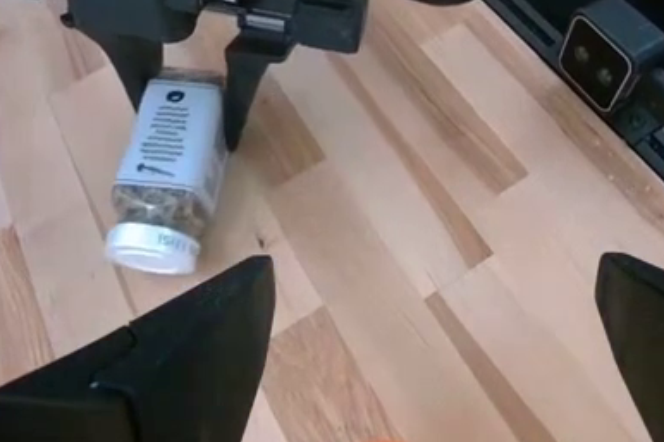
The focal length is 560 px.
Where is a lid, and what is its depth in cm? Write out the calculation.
Position in the image: (152, 248)
Edge pixels: (107, 237), (195, 259)
Size in pixels = sqrt((195 - 107)^2 + (259 - 237)^2) = 91 px
Actual size ≈ 4.3 cm
Depth = focal length * actual size / size in pixels = 560 * 4.3 / 91 = 26.5 cm
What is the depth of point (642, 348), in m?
0.09
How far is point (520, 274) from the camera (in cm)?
28.5
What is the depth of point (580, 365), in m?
0.26
